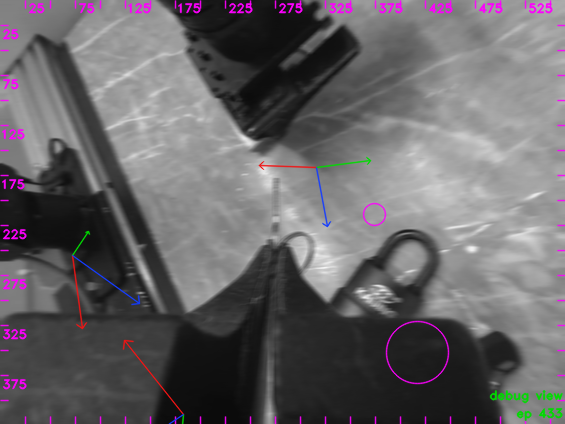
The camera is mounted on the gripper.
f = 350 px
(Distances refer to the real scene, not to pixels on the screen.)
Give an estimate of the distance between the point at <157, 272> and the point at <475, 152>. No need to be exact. Around 13 in.
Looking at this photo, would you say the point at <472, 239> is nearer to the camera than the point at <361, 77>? Yes.
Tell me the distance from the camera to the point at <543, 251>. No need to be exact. Around 9 in.
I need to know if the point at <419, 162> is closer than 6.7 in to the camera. No.
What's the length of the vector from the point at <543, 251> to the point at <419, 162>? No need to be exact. Around 4 in.
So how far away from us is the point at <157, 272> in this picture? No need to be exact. Around 15 in.
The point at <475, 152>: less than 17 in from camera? Yes.
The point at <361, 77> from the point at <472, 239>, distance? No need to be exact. Around 6 in.
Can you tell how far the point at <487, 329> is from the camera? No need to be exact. Around 10 in.
